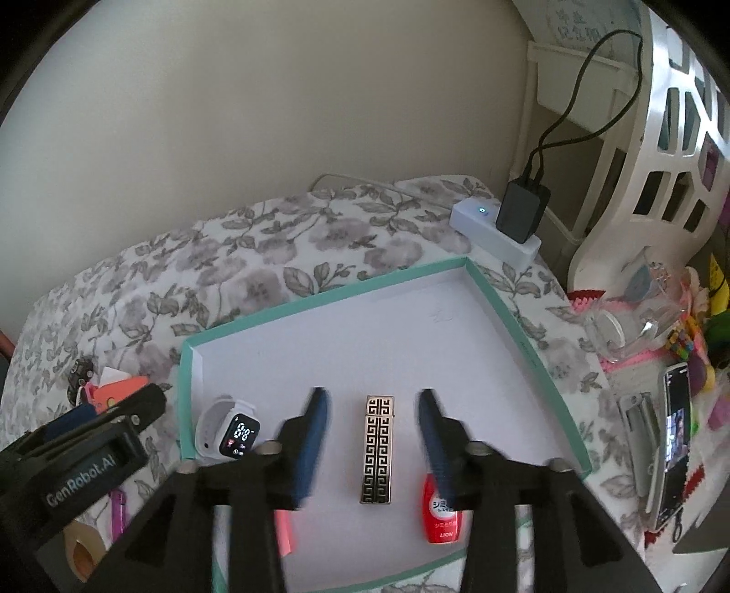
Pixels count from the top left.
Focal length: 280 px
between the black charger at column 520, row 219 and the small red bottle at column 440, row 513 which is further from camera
black charger

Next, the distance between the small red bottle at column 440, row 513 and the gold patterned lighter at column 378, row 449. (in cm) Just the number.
6.3

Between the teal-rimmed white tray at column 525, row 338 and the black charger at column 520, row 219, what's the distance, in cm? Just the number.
13.5

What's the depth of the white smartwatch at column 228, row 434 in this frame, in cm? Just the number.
17.2

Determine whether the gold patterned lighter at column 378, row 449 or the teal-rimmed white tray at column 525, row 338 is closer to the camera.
gold patterned lighter

